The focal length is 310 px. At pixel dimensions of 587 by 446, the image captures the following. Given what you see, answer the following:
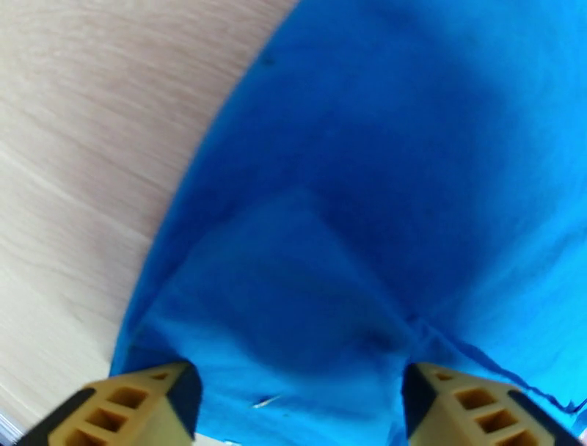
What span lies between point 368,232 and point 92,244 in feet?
0.254

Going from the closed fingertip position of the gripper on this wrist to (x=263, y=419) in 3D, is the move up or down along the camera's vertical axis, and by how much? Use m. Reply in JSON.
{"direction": "down", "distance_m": 0.023}

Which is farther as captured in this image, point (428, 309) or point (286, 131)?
point (428, 309)

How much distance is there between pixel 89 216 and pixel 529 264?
14.3 centimetres

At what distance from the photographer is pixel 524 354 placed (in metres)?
0.103

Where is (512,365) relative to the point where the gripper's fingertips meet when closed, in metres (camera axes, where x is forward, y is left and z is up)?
(0.014, -0.098, -0.015)

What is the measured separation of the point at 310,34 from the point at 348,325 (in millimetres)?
76

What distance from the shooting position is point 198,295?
77 mm

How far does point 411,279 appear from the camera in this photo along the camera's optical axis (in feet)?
0.270

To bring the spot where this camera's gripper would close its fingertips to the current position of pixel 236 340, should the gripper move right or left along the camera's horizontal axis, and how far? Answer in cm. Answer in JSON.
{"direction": "left", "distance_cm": 2.0}

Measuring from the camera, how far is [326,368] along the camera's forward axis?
0.089 m

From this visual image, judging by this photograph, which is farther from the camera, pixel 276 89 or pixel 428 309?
pixel 428 309

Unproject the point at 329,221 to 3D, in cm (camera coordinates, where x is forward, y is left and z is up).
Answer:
(7.4, -0.8, 0.2)

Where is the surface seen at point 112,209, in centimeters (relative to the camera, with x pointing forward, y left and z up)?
(7.1, 4.9, 0.5)

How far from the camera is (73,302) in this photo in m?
0.081

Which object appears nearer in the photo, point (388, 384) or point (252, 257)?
point (252, 257)

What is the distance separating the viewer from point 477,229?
79 mm

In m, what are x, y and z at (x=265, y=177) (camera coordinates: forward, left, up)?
(0.070, 0.007, 0.012)

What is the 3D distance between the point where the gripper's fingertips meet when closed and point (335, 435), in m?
0.042

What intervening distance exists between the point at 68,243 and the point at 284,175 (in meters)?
0.069

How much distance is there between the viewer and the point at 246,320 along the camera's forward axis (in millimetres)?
80

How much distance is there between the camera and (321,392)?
9.3 centimetres

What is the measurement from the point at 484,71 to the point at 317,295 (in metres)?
0.077

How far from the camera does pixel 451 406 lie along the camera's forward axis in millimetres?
60

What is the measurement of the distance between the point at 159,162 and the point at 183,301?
37 mm
